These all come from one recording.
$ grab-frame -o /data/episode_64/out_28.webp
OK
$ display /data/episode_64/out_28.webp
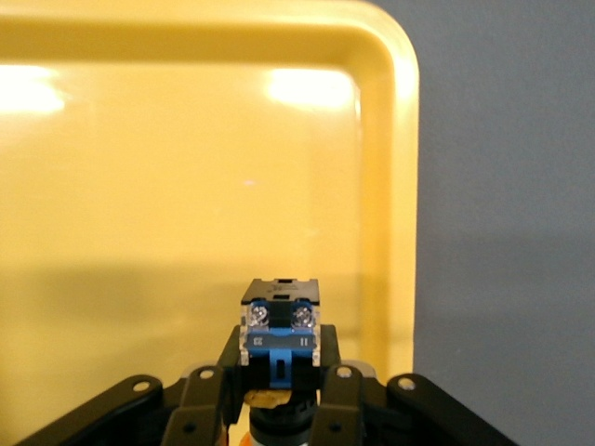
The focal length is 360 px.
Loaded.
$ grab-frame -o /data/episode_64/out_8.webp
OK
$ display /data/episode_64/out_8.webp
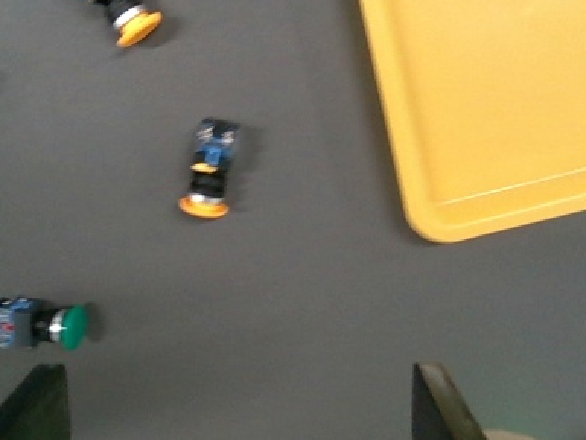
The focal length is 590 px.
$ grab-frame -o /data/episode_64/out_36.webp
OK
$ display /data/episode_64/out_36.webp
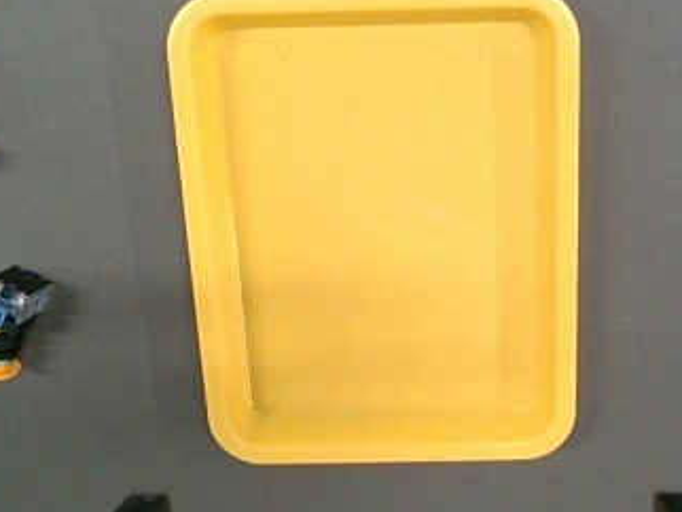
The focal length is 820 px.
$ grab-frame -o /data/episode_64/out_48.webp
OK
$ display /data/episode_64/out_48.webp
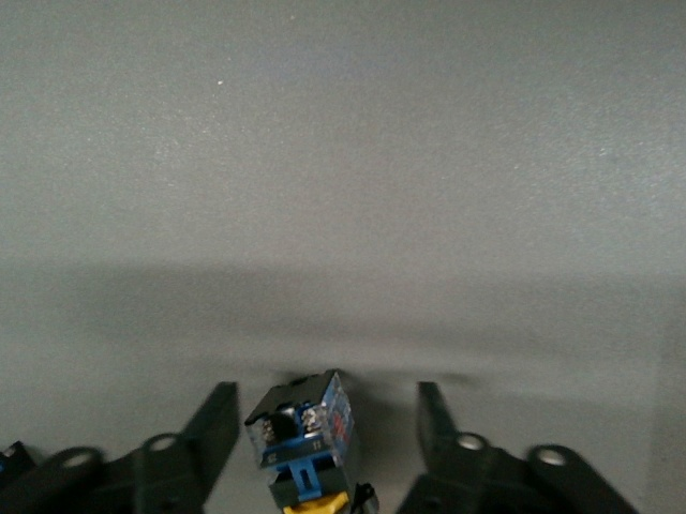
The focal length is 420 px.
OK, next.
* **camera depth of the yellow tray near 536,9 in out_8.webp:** 18 in
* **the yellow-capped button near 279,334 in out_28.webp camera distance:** 5 in
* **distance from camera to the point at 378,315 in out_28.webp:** 8 in
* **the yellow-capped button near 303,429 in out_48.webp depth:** 6 in
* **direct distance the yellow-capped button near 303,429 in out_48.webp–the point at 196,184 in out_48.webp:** 4 in
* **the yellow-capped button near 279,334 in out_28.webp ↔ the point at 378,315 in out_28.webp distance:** 4 in
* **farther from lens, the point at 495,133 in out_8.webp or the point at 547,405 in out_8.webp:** The point at 547,405 in out_8.webp
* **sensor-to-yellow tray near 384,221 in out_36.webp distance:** 23 in
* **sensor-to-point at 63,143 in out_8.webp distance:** 19 in
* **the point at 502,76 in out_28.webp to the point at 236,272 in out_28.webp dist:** 8 in
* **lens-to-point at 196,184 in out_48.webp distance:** 7 in
